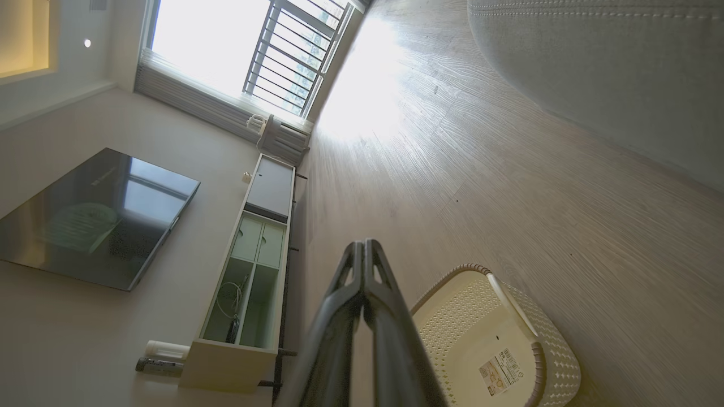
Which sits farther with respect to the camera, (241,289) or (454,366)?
(241,289)

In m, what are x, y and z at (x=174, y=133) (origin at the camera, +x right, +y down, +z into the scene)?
(-1.949, -0.718, 2.895)

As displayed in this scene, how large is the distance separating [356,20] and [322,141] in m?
1.50

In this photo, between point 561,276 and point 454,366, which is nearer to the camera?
point 561,276

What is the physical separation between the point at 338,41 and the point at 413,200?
2.99 meters

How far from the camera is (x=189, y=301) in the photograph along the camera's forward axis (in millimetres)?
1625

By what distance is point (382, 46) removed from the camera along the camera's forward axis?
1.99 metres

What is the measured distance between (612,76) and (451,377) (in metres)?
0.57

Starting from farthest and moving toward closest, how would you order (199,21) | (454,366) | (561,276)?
(199,21), (454,366), (561,276)

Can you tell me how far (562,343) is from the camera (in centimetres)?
38.9

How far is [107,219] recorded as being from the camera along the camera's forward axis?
171.3cm

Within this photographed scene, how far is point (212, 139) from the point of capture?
3.14 metres

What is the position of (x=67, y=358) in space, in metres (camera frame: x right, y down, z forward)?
(-1.295, 0.693, 1.161)

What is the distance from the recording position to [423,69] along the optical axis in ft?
4.09

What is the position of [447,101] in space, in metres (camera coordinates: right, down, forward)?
(0.305, -0.352, 0.979)

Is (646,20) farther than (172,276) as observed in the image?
No

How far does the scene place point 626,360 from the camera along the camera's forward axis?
355 millimetres

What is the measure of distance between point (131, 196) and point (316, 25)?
8.857 feet

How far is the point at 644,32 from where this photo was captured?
16.9 centimetres

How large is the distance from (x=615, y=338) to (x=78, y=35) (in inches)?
163.65

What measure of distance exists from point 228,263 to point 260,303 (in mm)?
343

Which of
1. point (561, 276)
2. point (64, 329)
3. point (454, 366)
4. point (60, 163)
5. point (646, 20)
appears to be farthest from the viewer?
point (60, 163)

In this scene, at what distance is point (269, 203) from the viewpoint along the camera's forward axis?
2.07m
